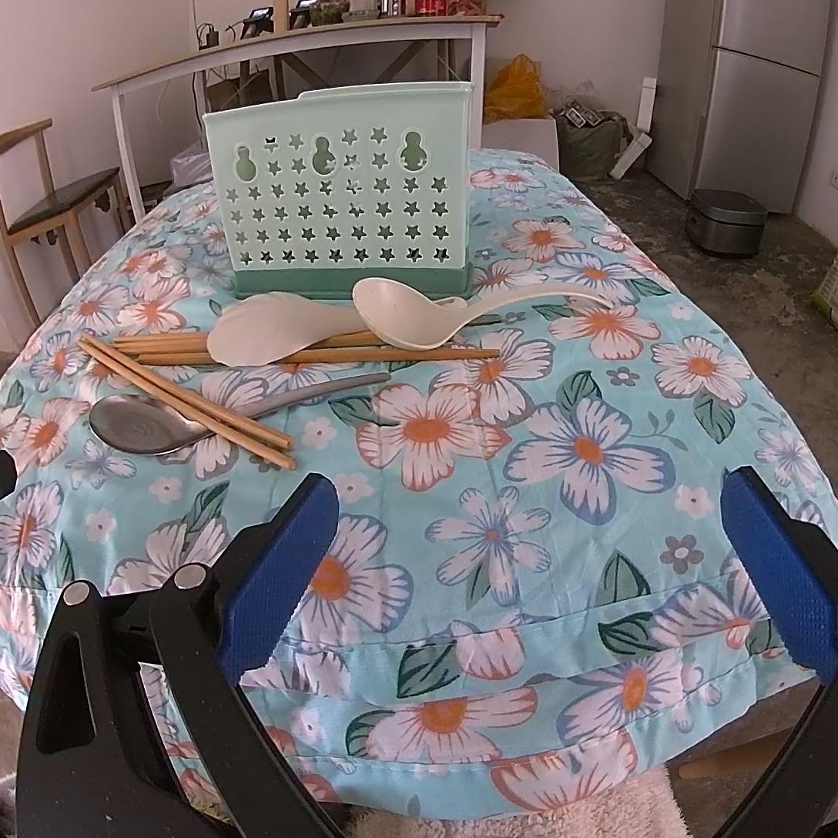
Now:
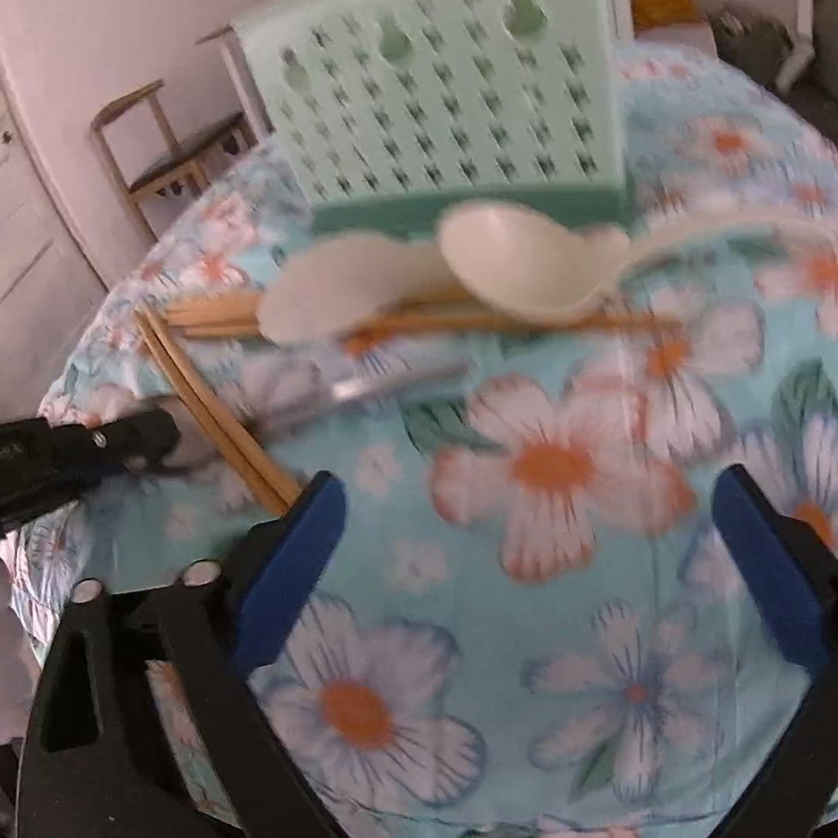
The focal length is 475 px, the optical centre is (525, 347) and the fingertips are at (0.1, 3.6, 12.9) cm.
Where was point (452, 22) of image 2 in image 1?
[365, 150]
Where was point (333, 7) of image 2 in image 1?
[284, 124]
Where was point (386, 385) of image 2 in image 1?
[316, 390]
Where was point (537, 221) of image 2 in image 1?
[410, 292]
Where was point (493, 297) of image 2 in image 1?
[387, 337]
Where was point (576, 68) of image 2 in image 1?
[442, 190]
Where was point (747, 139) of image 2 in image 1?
[557, 235]
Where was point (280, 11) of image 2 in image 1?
[240, 117]
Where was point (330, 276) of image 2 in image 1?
[266, 322]
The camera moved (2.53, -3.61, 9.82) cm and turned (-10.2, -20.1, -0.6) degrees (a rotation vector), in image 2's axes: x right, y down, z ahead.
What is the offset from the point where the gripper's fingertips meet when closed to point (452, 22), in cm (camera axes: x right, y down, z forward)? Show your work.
Same point in image 1: (365, 150)
Lens distortion: too large to triangulate
Depth: about 16.1 cm
Right of the camera: about -3.0 cm
Down from the camera: about -13.4 cm
Offset = (right, down, depth) - fingertips = (-3.0, -13.4, 16.1) - (0.1, 3.6, 12.9) = (-3.1, -17.0, 3.2) cm
Would the fingertips close on that exact spot? no
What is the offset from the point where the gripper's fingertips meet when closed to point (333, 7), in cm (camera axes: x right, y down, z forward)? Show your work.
Same point in image 1: (284, 124)
Lens distortion: too large to triangulate
Depth: about 16.0 cm
Right of the camera: about -8.6 cm
Down from the camera: about -15.3 cm
Offset = (right, down, depth) - fingertips = (-8.6, -15.3, 16.0) - (0.1, 3.6, 12.9) = (-8.7, -18.9, 3.1) cm
Would the fingertips close on that exact spot? no
